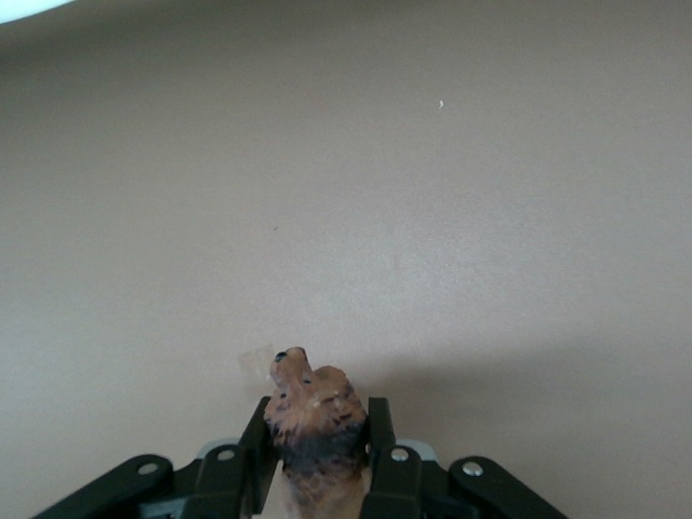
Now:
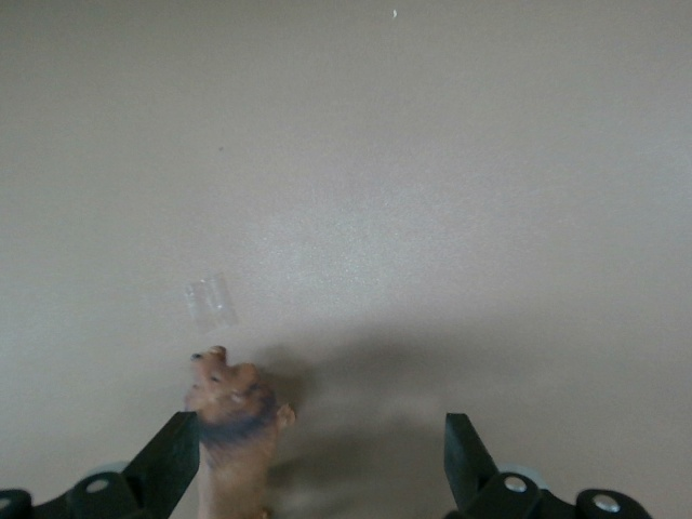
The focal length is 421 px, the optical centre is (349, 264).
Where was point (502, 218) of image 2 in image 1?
[544, 304]
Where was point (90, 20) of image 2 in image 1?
[169, 113]
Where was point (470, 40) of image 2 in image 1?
[514, 128]
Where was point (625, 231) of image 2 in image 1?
[676, 322]
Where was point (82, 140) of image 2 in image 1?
[156, 218]
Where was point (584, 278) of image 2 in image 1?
[631, 368]
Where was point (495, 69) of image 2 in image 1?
[539, 156]
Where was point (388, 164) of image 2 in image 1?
[431, 247]
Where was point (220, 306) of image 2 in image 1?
[268, 377]
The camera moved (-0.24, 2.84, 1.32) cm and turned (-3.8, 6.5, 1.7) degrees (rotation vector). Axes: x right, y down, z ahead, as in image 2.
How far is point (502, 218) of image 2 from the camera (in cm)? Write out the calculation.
In image 1: (544, 304)
Lens distortion: small
With the camera's turn undone = (544, 304) rotated by (3.8, -6.5, -1.7) degrees = (489, 270)
Disparity in y = 270 - 218 = 52 px
Pixels from centre = 270 - 264 = 6 px
Depth = (focal length * move down - pixels from centre * move ahead) / disparity = (421 * 2.84 - 6 * 1.32) / 52 = (1195.64 - 7.92) / 52 = 1187.72 / 52 = 22.8 cm
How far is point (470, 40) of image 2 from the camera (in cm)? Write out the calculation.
In image 1: (514, 128)
Lens distortion: small
With the camera's turn undone = (514, 128) rotated by (3.8, -6.5, -1.7) degrees = (460, 98)
Disparity in y = 98 - 40 = 58 px
Pixels from centre = 98 - 264 = -166 px
Depth = (focal length * move down - pixels from centre * move ahead) / disparity = (421 * 2.84 - (-166) * 1.32) / 58 = (1195.64 - (-219.12)) / 58 = 1414.76 / 58 = 24.4 cm
